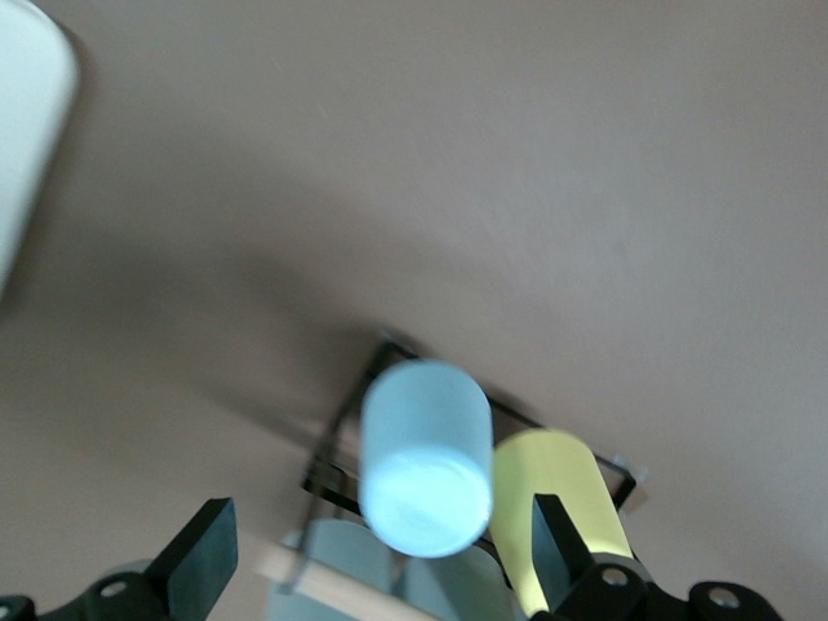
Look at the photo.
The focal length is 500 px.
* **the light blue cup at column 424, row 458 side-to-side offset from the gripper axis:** 13mm right
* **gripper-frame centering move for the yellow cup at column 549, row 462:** 85mm right, 31mm down
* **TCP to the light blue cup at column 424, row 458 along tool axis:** 57mm
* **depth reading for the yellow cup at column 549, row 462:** 284mm
